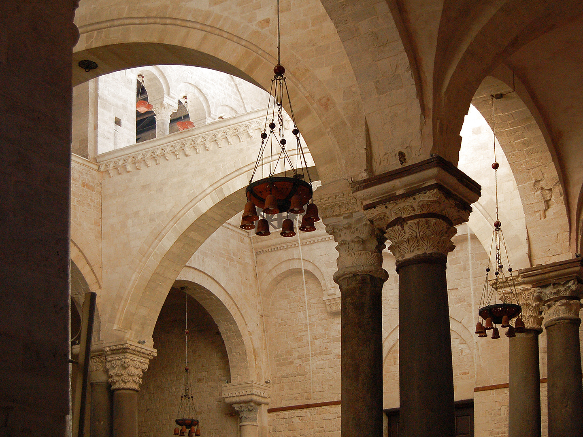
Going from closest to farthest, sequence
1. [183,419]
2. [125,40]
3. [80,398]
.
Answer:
[80,398], [125,40], [183,419]

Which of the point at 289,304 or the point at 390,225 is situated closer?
the point at 390,225

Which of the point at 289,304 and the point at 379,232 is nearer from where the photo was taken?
the point at 379,232

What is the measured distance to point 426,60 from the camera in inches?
247

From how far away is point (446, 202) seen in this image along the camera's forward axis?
6043mm

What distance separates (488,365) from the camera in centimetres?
1310

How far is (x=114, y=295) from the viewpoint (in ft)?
41.8

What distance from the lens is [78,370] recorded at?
8.83 ft

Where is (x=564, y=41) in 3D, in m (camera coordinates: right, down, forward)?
(2.91, -1.89, 7.95)

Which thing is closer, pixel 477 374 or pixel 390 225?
pixel 390 225

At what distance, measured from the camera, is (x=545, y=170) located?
8.94 metres

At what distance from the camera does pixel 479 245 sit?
14.3 m

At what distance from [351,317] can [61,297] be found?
4.43 m

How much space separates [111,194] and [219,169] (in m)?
2.32

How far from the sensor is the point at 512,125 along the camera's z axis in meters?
8.84

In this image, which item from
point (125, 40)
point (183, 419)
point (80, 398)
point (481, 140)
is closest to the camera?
point (80, 398)

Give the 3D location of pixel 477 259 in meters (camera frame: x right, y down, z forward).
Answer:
(3.56, 0.79, 14.31)

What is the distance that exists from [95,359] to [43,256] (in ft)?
35.6

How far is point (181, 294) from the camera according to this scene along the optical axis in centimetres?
1704

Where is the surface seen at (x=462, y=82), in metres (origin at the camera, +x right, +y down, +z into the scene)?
(1.48, -1.17, 6.46)

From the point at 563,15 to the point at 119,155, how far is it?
9.04 metres

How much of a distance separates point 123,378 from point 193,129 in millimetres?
4472

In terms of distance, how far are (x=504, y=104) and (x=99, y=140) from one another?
8.90m
